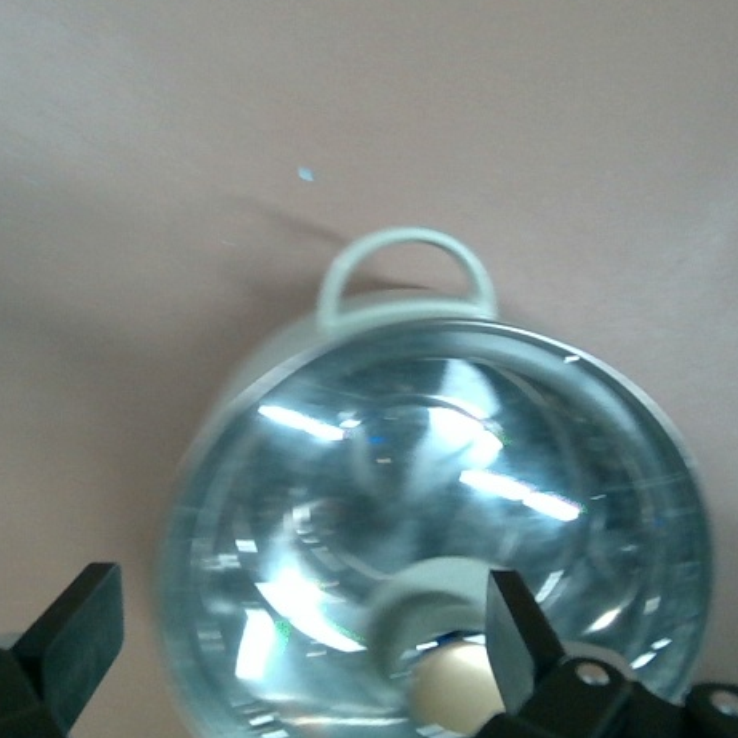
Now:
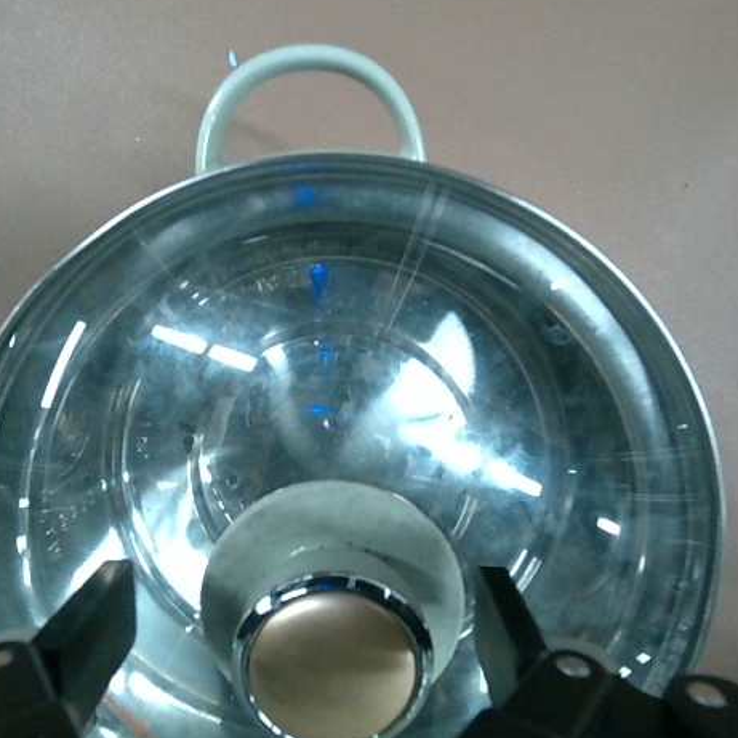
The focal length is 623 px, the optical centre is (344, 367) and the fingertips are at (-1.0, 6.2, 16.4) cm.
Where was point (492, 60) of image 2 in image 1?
[522, 168]
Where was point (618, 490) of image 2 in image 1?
[633, 510]
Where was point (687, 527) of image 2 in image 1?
[686, 538]
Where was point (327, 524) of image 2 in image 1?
[450, 594]
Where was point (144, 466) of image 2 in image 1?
[263, 522]
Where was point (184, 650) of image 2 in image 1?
[322, 673]
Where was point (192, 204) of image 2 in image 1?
[322, 354]
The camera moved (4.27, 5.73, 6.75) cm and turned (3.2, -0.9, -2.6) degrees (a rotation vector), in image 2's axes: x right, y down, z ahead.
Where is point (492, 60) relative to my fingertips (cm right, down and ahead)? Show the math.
Same point in image 1: (522, 168)
Lens distortion: small
Corrected for the turn = (522, 168) rotated by (-3.2, 0.9, 2.6) degrees = (538, 213)
Shift in y = 213 - 60 = 153 px
Pixels from centre = 213 - 367 = -154 px
Depth = (focal length * move down - pixels from centre * move ahead) / shift = (623 * 5.73 - (-154) * 6.75) / 153 = (3569.79 - (-1039.5)) / 153 = 4609.29 / 153 = 30.1 cm
Right of the camera: about 7.2 cm
Down from the camera: about -15.0 cm
From the fingertips = (right, down, depth) - fingertips = (7.2, -15.0, 30.1) - (-1.0, 6.2, 16.4) = (8.2, -21.2, 13.7) cm
Would closing now pinch that exact spot? no
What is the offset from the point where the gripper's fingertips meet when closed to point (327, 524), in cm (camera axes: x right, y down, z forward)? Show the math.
Same point in image 1: (450, 594)
Lens distortion: small
Corrected for the turn = (450, 594) rotated by (-3.2, 0.9, 2.6) degrees = (451, 640)
Shift in x = 451 - 327 = 124 px
Pixels from centre = 451 - 344 = 107 px
Depth = (focal length * move right - pixels from centre * move ahead) / shift = (623 * 4.27 - 107 * 6.75) / 124 = (2660.21 - 722.25) / 124 = 1937.96 / 124 = 15.6 cm
Right of the camera = (x - centre x) * depth / focal length = (327 - 344) * 15.6 / 623 = -0.4 cm
Down from the camera = (y - centre y) * depth / focal length = (524 - 367) * 15.6 / 623 = 3.9 cm
From the fingertips = (right, down, depth) - fingertips = (-0.4, 3.9, 15.6) - (-1.0, 6.2, 16.4) = (0.6, -2.3, -0.8) cm
Would closing now pinch that exact spot? no
